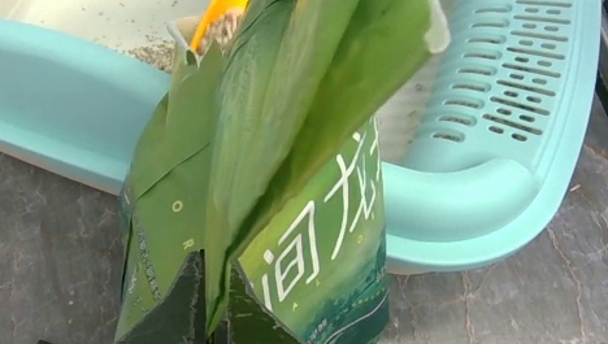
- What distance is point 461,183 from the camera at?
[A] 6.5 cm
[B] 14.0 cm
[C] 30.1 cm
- [C]
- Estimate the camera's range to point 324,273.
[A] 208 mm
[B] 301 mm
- [A]
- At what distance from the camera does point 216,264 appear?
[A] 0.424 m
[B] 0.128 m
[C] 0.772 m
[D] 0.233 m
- [B]
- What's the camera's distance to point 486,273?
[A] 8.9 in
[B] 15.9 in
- [B]
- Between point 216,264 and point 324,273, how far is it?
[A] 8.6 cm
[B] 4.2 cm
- [A]
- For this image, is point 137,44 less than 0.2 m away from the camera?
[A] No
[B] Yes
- [A]
